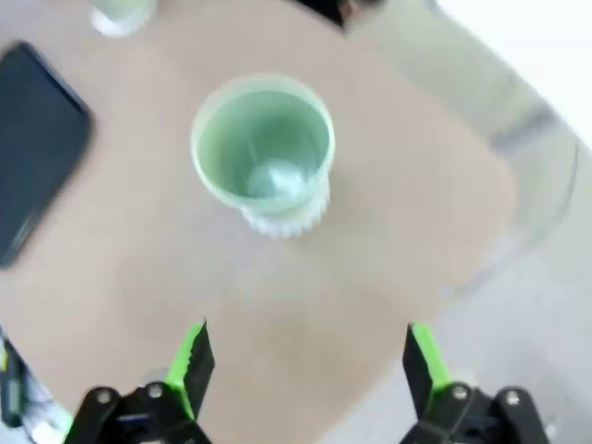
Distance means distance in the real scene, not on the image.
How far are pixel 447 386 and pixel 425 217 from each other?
29.0cm

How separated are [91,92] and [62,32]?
0.16 metres

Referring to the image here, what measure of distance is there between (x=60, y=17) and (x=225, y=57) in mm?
330

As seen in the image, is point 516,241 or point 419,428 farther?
point 516,241

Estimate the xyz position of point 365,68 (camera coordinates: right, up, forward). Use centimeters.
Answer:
(8.1, 18.1, 38.4)

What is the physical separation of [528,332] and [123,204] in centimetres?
139.4

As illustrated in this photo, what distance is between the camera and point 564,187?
1.19 m

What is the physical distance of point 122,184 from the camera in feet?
1.22

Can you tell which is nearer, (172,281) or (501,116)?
(172,281)

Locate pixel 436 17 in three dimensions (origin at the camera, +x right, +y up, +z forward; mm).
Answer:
(648, 954, 1360)

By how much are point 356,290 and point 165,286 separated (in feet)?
0.66

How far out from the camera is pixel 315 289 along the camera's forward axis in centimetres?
35.5

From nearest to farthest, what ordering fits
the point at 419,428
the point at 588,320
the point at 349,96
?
the point at 419,428 → the point at 349,96 → the point at 588,320

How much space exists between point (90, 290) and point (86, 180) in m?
0.13

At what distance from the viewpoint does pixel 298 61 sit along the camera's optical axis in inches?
15.21

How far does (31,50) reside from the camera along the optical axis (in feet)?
1.30

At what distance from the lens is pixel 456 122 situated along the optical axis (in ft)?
1.23

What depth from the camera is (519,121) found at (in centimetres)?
128.3

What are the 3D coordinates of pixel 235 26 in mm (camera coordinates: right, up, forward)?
(-76, 247, 396)

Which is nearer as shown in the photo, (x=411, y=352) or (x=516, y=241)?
(x=411, y=352)

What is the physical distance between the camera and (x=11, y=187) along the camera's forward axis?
37.4 centimetres

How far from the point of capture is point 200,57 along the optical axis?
15.35 inches

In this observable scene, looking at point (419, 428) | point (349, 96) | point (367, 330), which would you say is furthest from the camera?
point (349, 96)
